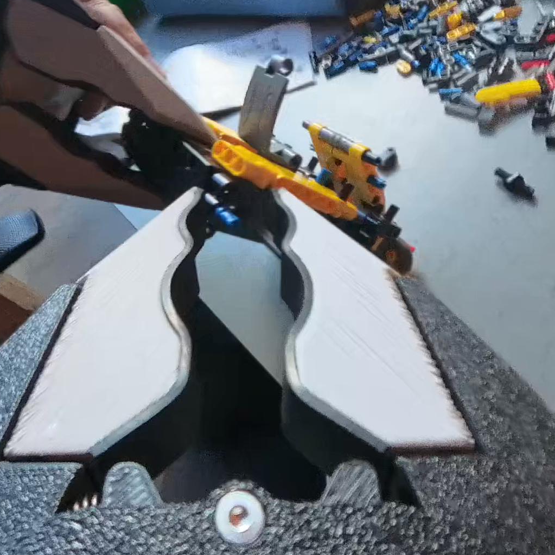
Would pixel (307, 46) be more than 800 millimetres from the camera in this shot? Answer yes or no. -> no
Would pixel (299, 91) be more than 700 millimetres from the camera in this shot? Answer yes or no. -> no
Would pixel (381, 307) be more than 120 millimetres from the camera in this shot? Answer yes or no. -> no
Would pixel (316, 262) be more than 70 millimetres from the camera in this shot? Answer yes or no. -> yes
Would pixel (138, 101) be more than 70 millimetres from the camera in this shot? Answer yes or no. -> yes
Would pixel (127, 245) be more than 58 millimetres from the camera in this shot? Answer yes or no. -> yes
